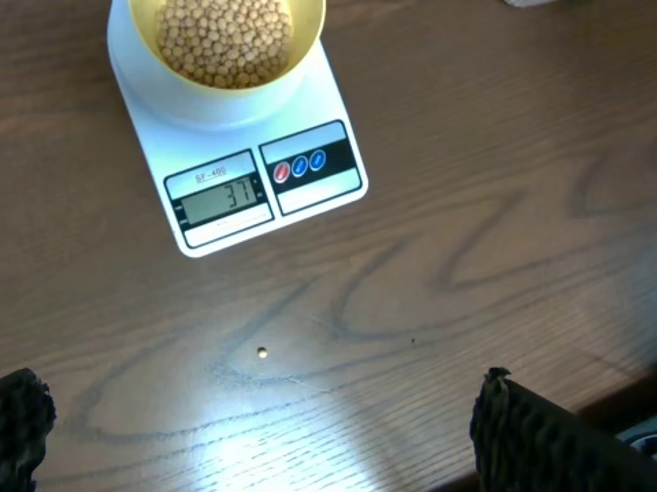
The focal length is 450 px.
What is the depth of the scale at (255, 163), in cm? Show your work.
True size ≈ 15.0 cm
Opposite edges: (138, 135), (329, 67)
Size in the image = √((329 - 138)² + (135 - 67)²) = 203 px
Distance from the camera = focal length × true size / size in the image = 450 × 15.0 / 203 = 33.3 cm
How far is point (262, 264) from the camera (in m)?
0.347
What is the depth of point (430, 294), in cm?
36.3
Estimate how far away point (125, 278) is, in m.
0.334
